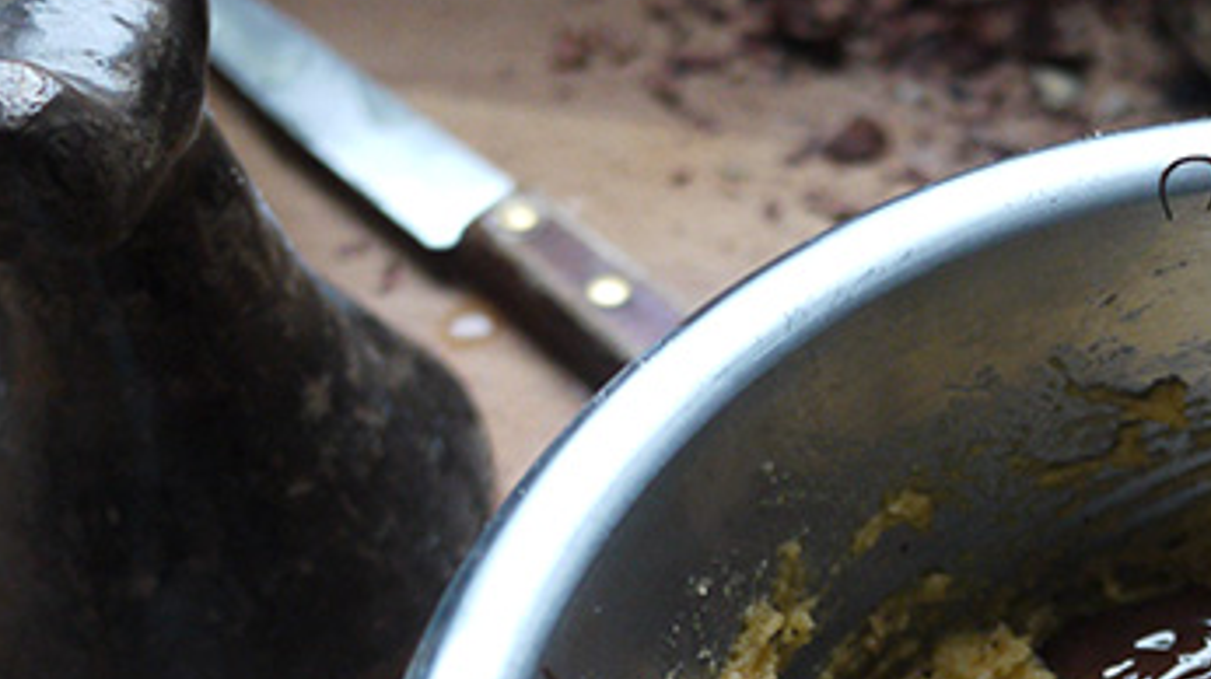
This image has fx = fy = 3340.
- the knife at pixel 439,187 distance to camera (cm): 58.8
- straight-line distance the knife at pixel 439,187 to point 383,218 (cm): 1.7
- range to the wooden knife handle at pixel 565,285 (cm): 57.3
- point-to-point distance point 789,533–the wooden knife handle at pixel 565,285 (cm): 10.5
